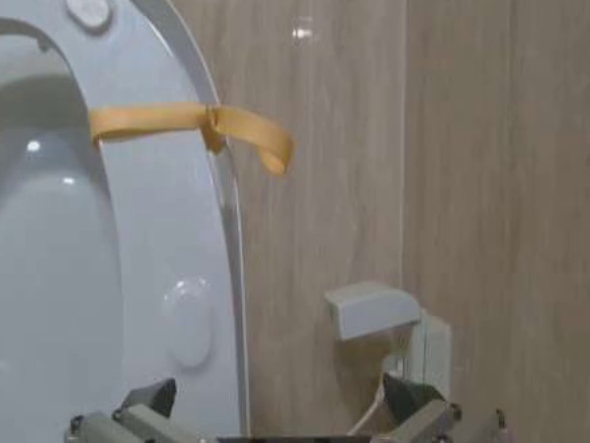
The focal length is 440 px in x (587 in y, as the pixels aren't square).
Along the camera's viewing axis, the spot at (59, 264) is 14.0 inches out.
The real-world distance between the spot at (431, 40) and the spot at (443, 80) is approximately 2.1 inches.
Along the optical axis, the spot at (431, 40) lies beyond the spot at (51, 76) by 10.0 inches.
Seen from the camera, of the spot at (151, 280) and the spot at (456, 107) the further one is the spot at (456, 107).
